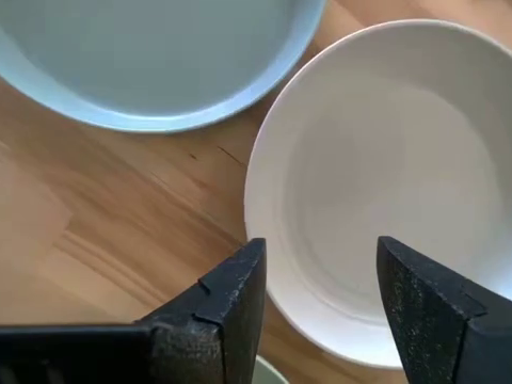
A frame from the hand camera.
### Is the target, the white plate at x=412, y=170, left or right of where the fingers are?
That's right.

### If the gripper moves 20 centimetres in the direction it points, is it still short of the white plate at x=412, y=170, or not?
no

